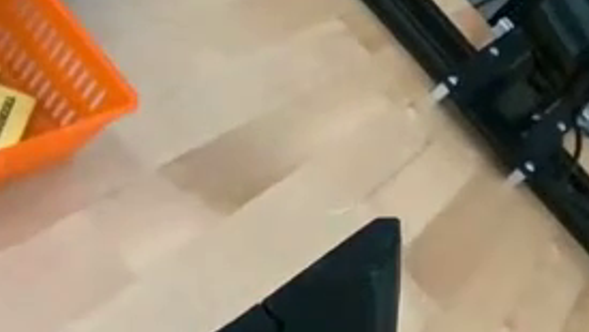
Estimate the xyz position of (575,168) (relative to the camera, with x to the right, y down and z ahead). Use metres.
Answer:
(0.285, 0.003, 0.669)

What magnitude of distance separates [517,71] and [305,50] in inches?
7.83

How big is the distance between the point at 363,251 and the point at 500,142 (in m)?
0.574

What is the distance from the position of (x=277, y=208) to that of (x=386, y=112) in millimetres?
168

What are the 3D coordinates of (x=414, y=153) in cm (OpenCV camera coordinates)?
(10.2, -1.1, 58.0)

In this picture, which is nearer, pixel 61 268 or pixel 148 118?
pixel 61 268

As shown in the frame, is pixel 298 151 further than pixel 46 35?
Yes

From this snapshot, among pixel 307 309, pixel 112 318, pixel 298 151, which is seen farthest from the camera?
pixel 298 151

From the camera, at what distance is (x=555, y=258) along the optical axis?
60.3 centimetres

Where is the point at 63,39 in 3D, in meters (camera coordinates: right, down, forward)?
(-0.120, -0.068, 0.396)

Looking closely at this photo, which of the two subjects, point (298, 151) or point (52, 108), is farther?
point (298, 151)

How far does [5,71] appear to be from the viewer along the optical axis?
0.420 m

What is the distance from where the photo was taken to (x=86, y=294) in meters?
0.379

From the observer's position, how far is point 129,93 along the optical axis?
0.386m

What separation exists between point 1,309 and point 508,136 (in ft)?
1.462

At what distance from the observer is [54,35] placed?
0.399m

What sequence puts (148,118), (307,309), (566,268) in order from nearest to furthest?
(307,309)
(148,118)
(566,268)

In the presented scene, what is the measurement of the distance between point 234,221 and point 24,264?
0.121 metres

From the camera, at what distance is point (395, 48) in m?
0.658

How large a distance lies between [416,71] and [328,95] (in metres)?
0.128

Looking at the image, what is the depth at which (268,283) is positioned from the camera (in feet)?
1.428

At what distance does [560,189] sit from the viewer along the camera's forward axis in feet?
2.077

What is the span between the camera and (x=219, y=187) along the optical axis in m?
0.458
